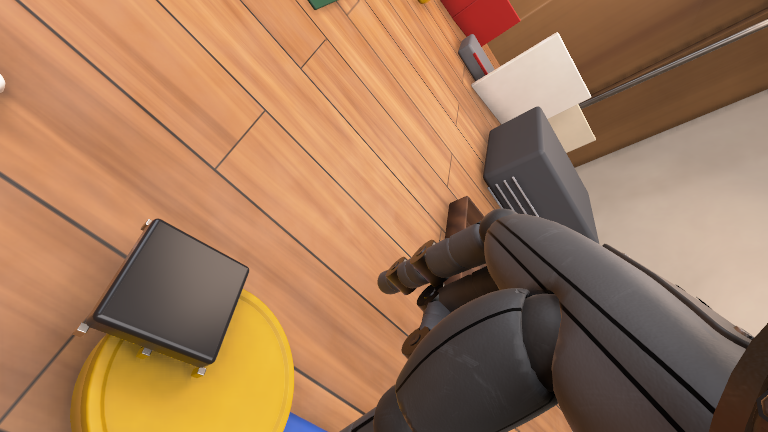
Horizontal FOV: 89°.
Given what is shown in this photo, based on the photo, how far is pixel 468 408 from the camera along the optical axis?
0.250 ft

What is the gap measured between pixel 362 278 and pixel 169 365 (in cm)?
22.7

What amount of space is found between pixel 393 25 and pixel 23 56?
608mm

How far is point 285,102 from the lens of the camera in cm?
42.0

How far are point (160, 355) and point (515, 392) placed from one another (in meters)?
0.196

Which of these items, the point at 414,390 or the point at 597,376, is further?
the point at 414,390

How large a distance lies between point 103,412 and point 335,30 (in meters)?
0.523

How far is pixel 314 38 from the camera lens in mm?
509

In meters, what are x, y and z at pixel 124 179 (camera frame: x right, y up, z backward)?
(-0.174, 0.024, -0.264)

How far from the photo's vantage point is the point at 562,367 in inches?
2.62

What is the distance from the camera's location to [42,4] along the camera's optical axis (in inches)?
10.37

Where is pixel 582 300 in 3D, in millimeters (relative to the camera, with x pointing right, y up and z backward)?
(36, -15, -71)

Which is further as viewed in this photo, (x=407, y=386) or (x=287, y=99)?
(x=287, y=99)

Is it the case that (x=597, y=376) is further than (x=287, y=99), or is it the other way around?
(x=287, y=99)

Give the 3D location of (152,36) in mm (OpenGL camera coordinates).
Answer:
(-189, 146, -321)

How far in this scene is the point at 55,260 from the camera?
0.220 m

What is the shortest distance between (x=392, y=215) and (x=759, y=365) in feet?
1.505

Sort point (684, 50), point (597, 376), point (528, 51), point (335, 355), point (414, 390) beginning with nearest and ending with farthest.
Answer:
point (597, 376), point (414, 390), point (335, 355), point (528, 51), point (684, 50)

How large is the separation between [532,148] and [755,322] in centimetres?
91.3

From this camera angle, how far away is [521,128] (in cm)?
85.6

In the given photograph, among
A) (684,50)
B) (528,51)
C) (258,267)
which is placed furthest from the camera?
(684,50)

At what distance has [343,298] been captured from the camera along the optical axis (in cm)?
38.2

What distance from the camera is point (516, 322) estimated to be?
0.246ft
